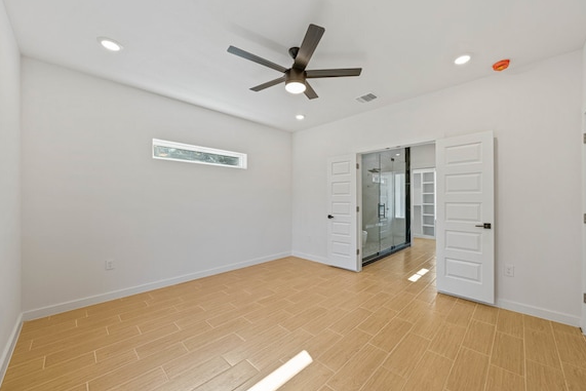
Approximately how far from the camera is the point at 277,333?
224cm

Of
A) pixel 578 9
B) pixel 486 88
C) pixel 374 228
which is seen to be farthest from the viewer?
pixel 374 228

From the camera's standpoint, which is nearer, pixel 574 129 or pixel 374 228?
pixel 574 129

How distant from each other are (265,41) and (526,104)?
2950 millimetres

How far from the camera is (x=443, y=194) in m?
3.01

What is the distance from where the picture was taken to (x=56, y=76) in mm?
2792

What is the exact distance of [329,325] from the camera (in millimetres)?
2341

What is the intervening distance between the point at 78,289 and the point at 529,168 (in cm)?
542

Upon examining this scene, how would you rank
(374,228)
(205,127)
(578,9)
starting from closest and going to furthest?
(578,9)
(205,127)
(374,228)

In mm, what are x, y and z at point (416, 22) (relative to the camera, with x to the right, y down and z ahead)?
(1077, -1503, 1999)

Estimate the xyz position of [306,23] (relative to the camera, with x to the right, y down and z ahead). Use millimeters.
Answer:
(124, -1489, 2033)

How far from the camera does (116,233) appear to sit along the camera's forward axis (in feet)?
10.3

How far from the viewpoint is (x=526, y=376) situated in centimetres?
159

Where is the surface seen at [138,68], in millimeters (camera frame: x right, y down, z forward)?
(-1805, -1486, 2823)

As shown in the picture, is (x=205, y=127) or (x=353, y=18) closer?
(x=353, y=18)

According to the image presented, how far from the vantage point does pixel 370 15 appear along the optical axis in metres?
1.94

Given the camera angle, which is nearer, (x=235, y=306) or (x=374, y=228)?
(x=235, y=306)

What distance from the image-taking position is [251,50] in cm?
244

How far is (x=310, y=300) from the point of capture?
295 centimetres

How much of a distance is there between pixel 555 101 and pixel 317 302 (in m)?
3.45

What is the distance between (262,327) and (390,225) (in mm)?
4239

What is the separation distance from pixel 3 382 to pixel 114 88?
310cm

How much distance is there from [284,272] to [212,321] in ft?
5.78
